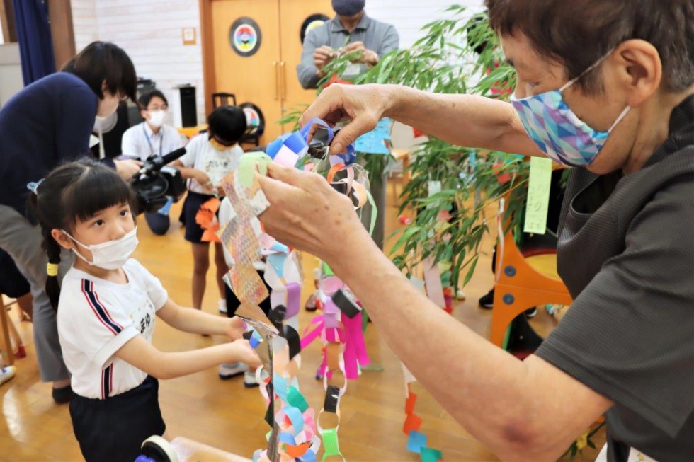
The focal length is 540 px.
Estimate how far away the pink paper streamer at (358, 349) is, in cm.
133.1
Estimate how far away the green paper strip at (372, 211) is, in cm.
108.7
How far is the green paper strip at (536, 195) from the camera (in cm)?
182.9
